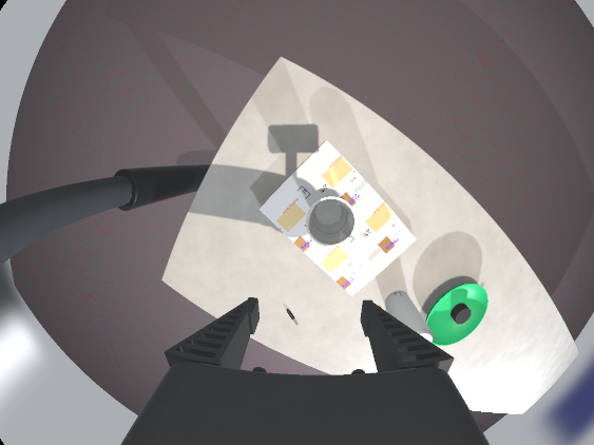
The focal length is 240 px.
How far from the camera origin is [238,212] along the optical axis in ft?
1.362

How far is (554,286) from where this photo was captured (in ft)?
4.239

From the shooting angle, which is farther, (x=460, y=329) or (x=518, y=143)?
(x=518, y=143)

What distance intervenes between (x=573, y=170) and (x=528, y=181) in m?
0.839

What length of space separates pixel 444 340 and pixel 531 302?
34.6 cm

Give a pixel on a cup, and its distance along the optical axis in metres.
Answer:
[330,221], 0.388 metres

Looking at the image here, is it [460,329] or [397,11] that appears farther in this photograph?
[397,11]

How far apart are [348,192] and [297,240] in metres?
0.120

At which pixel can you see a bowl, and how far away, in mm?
(445, 307), 426 mm

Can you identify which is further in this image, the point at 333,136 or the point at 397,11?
the point at 397,11

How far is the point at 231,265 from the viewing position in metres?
0.441

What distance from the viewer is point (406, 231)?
1.262 feet

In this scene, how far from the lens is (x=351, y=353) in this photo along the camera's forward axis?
0.475 metres

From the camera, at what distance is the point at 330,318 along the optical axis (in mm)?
454

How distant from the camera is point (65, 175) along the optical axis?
4.644ft

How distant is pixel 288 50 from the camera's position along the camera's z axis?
111.0cm

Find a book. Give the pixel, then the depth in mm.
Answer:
[372,214], 383 mm

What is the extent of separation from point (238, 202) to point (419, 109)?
1.247 metres

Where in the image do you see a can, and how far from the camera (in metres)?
(407, 314), 0.349 metres

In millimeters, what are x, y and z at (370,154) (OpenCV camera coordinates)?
(124, -116, 373)

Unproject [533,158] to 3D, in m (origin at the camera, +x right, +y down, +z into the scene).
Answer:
(1.770, -0.496, 1.082)
